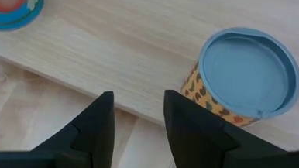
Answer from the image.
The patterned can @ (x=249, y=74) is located 10.1 cm from the end effector's fingertips.
